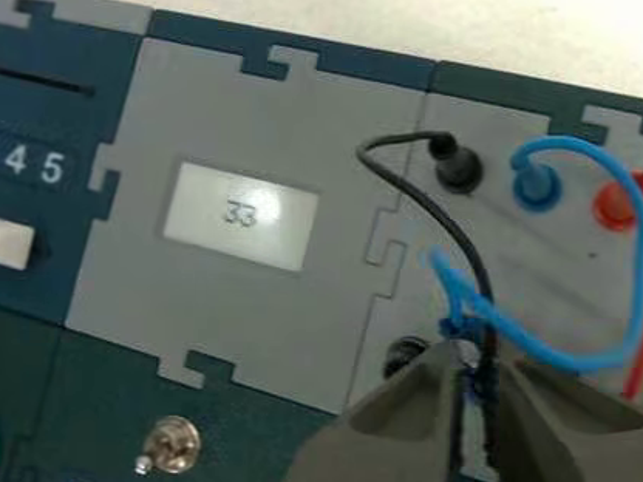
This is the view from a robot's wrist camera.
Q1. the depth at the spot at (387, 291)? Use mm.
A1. Roughly 196 mm.

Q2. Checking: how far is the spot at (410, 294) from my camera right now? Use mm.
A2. It's 194 mm away.

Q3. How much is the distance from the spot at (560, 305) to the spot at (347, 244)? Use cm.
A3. About 6.6 cm apart.

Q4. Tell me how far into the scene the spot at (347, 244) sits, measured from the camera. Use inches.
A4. Roughly 8.0 in from the viewpoint.

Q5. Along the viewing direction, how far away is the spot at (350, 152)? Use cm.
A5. Depth: 20.5 cm.

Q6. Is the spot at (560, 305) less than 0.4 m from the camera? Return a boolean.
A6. true

